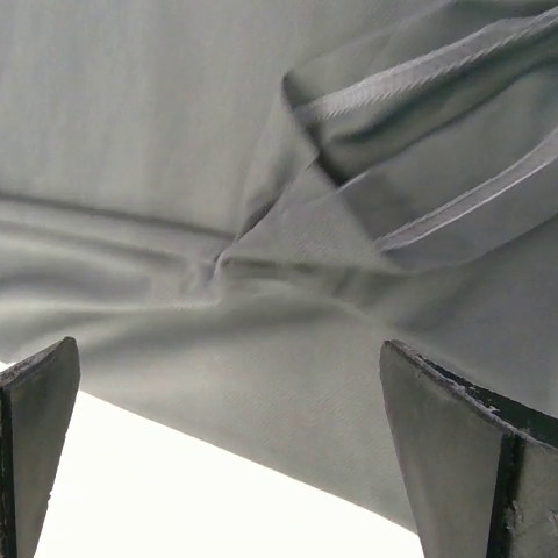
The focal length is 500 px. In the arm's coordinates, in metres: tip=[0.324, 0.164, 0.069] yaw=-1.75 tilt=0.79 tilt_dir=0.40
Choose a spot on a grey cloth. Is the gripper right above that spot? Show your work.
Grey cloth: pixel (236, 188)
Where the gripper would land: (297, 307)
Error right in the image: about -0.025 m
Error up in the image: about 0.044 m
Image right, in the arm's axes = (cos(yaw), sin(yaw)) = (cos(-1.75), sin(-1.75)) = (-0.178, -0.984)
Image up, in the arm's axes = (-sin(yaw), cos(yaw)) = (0.984, -0.178)
Move = error right * image right + error up * image up = -0.025 * (-0.178, -0.984) + 0.044 * (0.984, -0.178) = (0.048, 0.017) m
New position = tip + move = (0.324, 0.164) + (0.048, 0.017) = (0.372, 0.181) m
Length of the move = sqrt(0.048^2 + 0.017^2) = 0.051 m
Lined up (within 0.02 m)? 0.051 >= 0.02, so no
